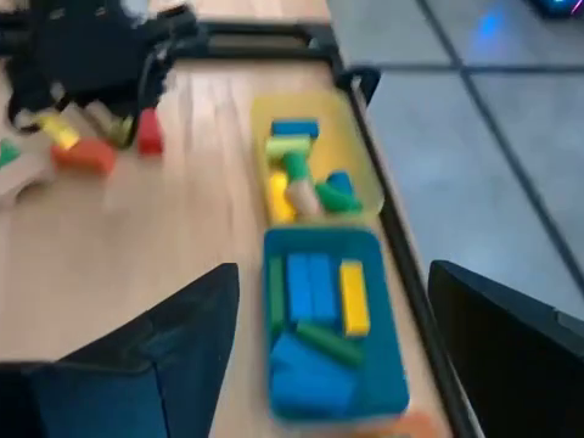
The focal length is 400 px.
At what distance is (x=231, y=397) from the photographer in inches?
15.18

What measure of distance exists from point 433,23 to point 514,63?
49.8cm

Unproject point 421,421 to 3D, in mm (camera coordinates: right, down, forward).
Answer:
(116, 181, 353)

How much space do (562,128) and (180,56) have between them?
6.873 feet

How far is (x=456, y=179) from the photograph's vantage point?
5.555ft

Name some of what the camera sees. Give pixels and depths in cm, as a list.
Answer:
- teal tray (372, 396): 38.9 cm

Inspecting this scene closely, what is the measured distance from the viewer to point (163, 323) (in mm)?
71

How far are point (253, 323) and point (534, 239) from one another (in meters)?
1.58

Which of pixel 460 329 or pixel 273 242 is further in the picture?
pixel 273 242

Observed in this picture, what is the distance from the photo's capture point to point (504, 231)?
1608mm

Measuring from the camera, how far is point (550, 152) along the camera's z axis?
6.191 feet

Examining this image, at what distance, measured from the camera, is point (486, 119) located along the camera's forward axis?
1908mm

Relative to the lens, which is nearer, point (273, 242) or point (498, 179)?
point (273, 242)

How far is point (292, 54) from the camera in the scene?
61.9 cm

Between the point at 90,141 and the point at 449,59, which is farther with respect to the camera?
the point at 449,59

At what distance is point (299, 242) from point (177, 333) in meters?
0.37

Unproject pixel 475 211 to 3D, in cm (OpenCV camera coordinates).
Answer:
(75.4, -3.3, 162.8)

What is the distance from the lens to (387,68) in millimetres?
1954
